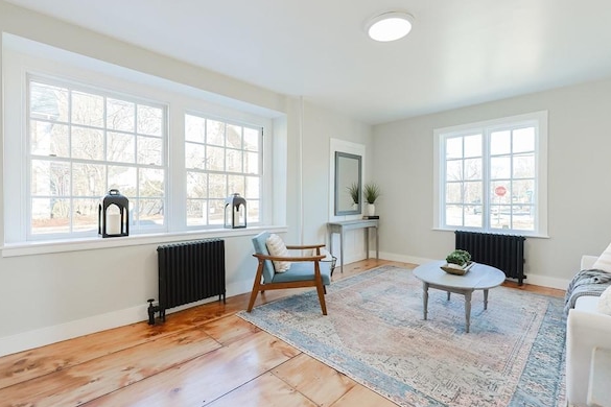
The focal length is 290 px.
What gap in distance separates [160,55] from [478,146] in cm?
437

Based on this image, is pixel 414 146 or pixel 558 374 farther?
pixel 414 146

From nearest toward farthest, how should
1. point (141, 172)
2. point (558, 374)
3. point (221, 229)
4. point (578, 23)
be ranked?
point (558, 374) < point (578, 23) < point (141, 172) < point (221, 229)

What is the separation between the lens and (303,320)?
106 inches

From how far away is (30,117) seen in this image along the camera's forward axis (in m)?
2.34

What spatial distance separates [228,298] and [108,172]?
1806 millimetres

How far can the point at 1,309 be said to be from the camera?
2.08 m

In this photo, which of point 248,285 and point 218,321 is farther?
point 248,285

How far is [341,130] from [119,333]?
3.96m

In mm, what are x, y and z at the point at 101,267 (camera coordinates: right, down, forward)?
(-1769, 556, 2507)

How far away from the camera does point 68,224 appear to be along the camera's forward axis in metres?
2.54

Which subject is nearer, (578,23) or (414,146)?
(578,23)

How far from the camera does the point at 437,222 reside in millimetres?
4738

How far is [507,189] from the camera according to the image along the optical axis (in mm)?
4121

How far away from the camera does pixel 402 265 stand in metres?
4.81

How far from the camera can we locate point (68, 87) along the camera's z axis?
2.51m

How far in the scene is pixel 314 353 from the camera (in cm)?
215

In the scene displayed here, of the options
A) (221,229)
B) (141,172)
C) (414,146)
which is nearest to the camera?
(141,172)

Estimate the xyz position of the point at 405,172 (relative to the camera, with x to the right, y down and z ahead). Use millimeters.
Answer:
(1765, -547, 5069)

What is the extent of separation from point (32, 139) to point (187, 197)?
4.47ft

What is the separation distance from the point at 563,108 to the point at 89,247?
5448 millimetres

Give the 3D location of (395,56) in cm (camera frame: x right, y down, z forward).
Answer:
(88, -144, 280)

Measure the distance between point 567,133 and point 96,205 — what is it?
17.7 feet
